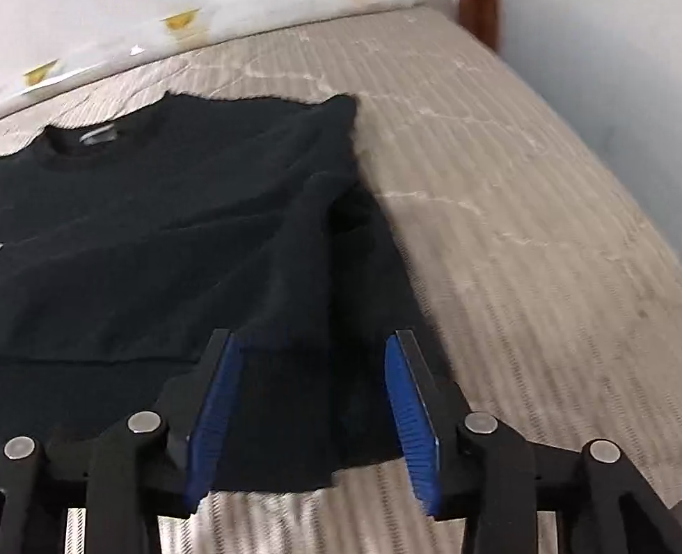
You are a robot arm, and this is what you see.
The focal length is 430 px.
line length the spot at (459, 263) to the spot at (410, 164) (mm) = 97
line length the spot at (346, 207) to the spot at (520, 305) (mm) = 119
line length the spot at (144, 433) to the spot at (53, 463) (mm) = 21
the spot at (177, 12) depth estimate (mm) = 503
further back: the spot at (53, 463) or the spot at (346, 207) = spot at (346, 207)
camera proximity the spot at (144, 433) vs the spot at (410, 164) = spot at (144, 433)
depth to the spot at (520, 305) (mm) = 233
